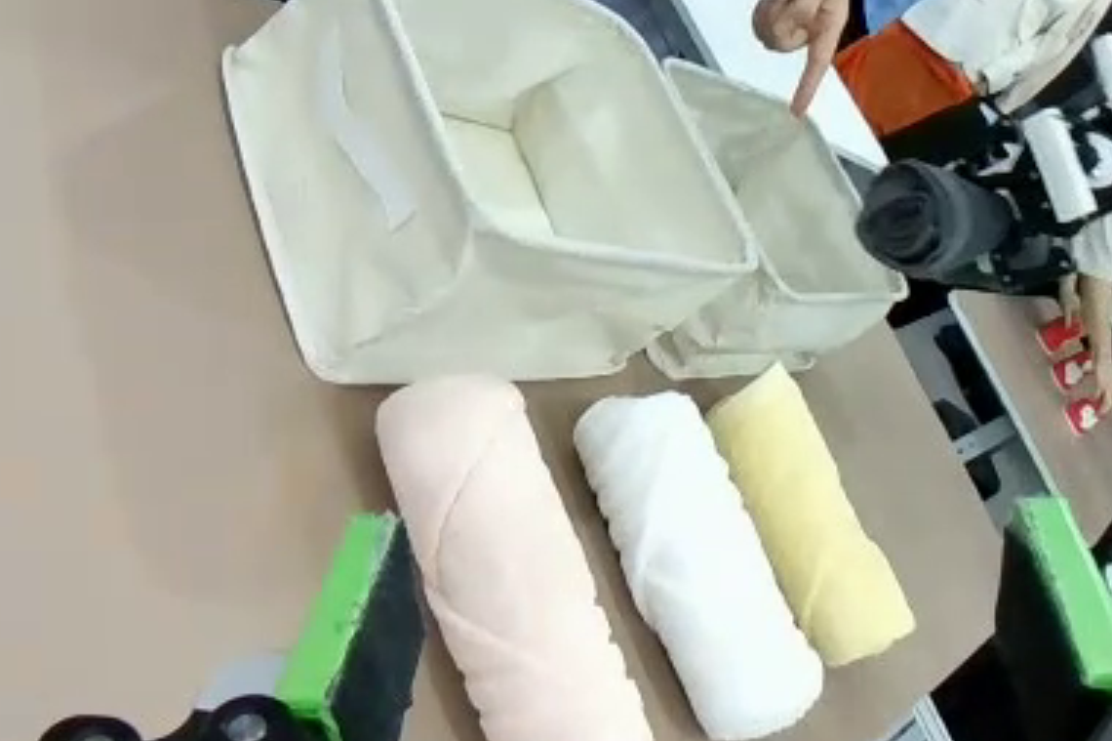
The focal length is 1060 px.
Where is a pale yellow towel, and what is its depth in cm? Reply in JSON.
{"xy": [844, 590], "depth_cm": 69.4}
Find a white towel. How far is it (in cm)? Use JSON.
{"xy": [700, 575], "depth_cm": 57.4}
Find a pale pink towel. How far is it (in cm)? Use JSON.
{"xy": [510, 590], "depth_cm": 45.2}
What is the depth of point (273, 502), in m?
0.44
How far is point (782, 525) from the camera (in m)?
0.72
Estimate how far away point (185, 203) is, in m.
0.49
